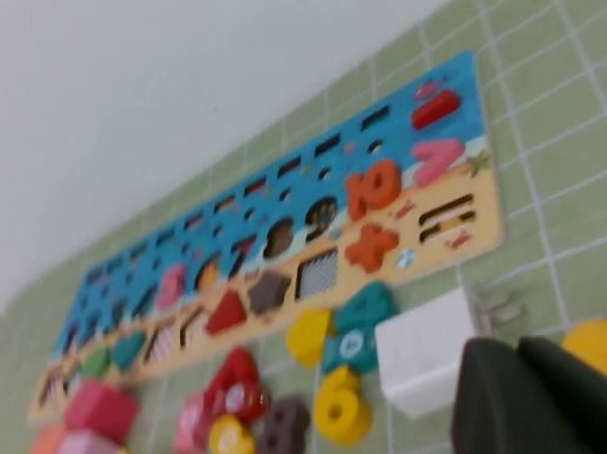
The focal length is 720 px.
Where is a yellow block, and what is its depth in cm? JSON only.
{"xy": [305, 336], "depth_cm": 43.5}
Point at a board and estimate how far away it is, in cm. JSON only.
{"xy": [388, 199], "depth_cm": 46.4}
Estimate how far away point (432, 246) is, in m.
0.42
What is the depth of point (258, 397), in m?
0.44
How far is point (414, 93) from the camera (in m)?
0.52
